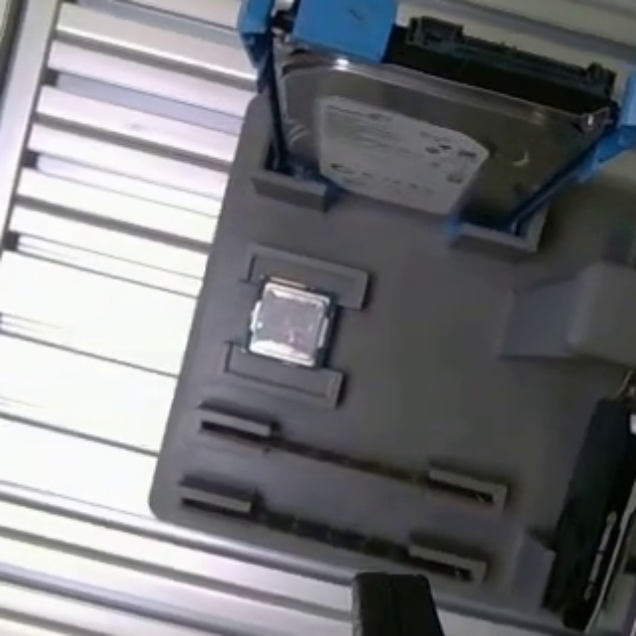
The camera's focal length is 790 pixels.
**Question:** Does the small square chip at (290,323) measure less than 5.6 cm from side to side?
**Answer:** Yes.

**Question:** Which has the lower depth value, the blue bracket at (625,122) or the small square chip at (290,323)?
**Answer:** The blue bracket.

